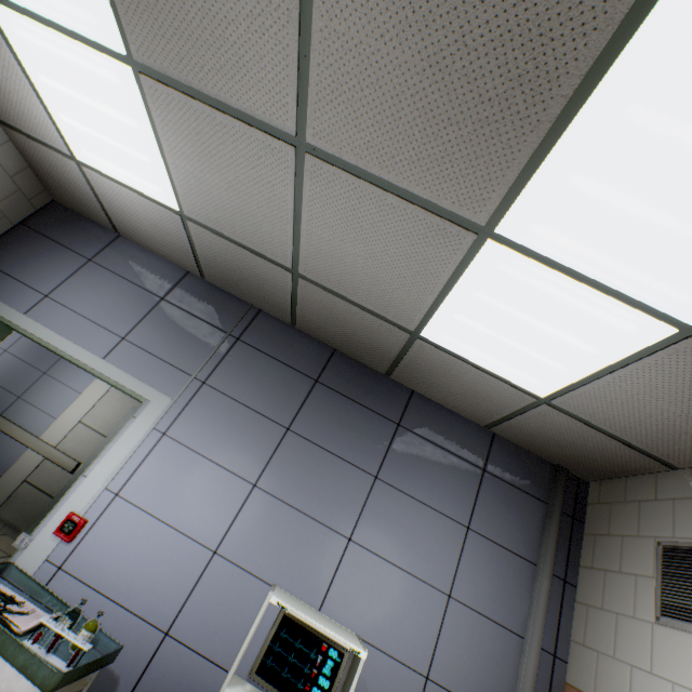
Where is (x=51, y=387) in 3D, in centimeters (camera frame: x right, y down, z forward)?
(-487, 69, 571)

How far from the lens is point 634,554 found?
7.75 ft

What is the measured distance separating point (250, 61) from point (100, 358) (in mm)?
2503

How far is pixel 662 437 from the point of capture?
7.11 ft

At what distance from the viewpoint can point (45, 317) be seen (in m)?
2.96

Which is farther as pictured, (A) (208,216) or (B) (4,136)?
(B) (4,136)

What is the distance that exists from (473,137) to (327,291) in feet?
4.80

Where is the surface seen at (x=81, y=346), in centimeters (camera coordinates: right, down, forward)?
(-221, 0, 290)

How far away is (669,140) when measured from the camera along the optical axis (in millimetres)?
1090

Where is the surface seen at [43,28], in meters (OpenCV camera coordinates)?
(-1.64, -1.72, 1.87)

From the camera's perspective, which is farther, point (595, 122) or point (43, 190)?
point (43, 190)

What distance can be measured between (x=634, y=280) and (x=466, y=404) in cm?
168

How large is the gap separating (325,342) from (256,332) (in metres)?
0.65

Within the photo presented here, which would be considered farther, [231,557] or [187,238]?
[187,238]

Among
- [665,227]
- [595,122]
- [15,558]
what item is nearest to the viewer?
[595,122]

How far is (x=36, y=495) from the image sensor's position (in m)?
5.03

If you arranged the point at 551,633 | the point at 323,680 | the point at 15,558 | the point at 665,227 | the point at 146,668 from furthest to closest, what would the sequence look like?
the point at 551,633 → the point at 15,558 → the point at 146,668 → the point at 323,680 → the point at 665,227

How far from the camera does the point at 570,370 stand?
2.08 m

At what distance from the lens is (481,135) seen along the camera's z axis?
132cm

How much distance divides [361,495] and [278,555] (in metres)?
0.72

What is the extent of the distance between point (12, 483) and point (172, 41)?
20.7 feet

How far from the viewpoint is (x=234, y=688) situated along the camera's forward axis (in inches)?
67.6

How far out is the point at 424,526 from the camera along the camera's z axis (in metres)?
2.68
